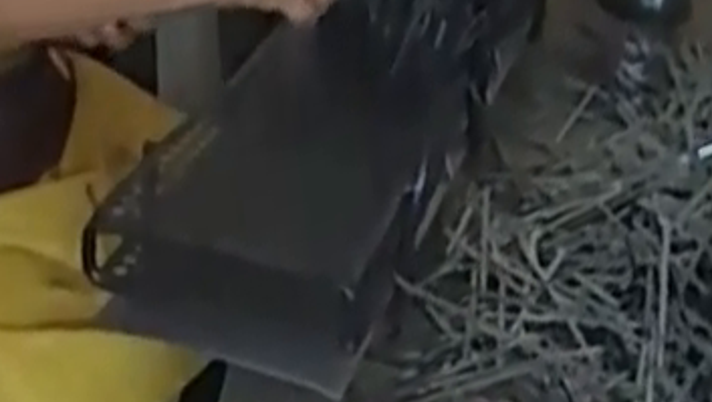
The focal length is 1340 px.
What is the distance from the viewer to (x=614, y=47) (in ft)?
3.675

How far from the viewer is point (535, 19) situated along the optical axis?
3.522 feet

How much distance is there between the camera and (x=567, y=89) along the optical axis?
1.047 metres

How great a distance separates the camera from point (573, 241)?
2.755ft

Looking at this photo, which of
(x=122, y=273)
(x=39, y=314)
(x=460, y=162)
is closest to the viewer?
(x=122, y=273)

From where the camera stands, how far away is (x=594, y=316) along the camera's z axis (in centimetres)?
79.0

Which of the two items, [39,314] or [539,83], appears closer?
[39,314]

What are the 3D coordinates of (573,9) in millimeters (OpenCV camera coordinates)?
(184, -162, 1127)

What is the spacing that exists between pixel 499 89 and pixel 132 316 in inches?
14.78

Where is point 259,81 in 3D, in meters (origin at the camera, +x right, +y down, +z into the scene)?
(-0.062, -0.076, 0.855)

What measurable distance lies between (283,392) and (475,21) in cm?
27.3

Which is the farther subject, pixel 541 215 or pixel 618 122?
pixel 618 122

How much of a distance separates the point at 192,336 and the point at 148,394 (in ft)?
0.167

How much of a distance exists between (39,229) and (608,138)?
15.75 inches

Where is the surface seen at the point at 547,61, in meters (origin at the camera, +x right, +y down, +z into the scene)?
(0.156, -0.113, 1.087)

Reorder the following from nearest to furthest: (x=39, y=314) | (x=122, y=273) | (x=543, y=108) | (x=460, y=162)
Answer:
1. (x=122, y=273)
2. (x=39, y=314)
3. (x=460, y=162)
4. (x=543, y=108)

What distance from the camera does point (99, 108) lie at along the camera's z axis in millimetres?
988

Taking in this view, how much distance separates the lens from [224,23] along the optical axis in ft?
3.091

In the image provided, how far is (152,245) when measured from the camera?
0.700 metres

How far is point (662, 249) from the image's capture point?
802mm

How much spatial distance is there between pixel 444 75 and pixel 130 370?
25.9 cm

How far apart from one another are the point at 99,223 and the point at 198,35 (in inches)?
11.83

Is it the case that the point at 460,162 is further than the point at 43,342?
Yes
